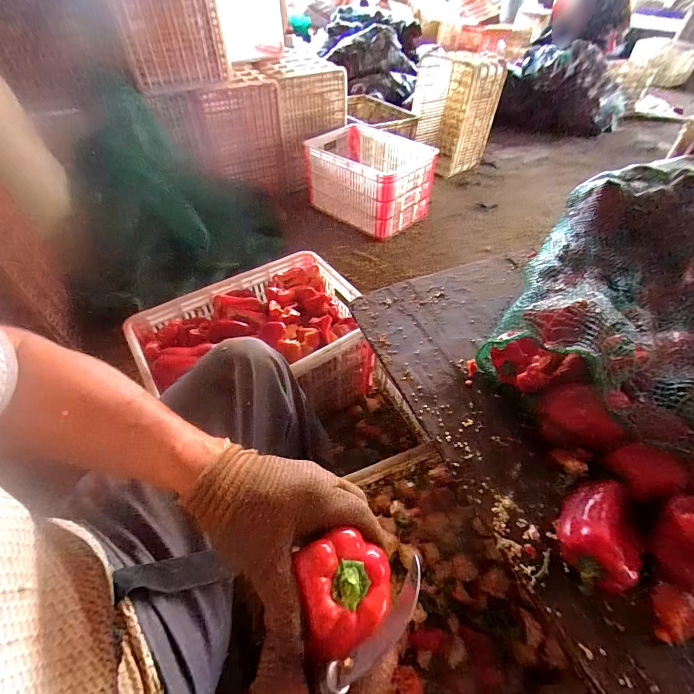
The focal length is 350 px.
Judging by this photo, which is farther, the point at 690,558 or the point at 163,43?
the point at 163,43

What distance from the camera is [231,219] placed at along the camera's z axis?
1427 mm

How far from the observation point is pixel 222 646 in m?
0.391

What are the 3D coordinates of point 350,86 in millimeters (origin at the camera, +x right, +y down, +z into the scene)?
(17, -1444, 1967)

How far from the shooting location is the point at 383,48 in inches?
83.02

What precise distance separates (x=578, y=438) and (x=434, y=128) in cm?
189.1

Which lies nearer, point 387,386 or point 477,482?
point 477,482

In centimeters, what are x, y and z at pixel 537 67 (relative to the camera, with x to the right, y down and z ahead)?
(114.4, -168.1, 213.6)

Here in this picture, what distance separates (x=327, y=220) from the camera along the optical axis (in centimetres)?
155.9

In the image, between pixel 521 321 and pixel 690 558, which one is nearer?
pixel 690 558

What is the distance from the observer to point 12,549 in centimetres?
20.8

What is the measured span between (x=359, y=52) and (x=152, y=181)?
1.568 meters

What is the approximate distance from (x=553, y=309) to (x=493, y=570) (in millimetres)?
422

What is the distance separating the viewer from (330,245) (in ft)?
4.754

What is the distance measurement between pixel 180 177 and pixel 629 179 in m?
1.409

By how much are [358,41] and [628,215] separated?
80.87 inches

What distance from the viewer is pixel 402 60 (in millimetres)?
2199

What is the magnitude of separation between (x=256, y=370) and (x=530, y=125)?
266.7 centimetres

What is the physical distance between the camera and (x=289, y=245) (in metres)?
1.483

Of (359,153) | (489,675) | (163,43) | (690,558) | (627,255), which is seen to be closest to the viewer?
(690,558)

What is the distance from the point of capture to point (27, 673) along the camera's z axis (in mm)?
196

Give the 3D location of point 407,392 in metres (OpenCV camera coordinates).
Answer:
(0.103, 0.078, 0.610)

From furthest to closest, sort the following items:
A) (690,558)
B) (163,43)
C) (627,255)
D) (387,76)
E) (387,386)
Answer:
(387,76) → (163,43) → (387,386) → (627,255) → (690,558)
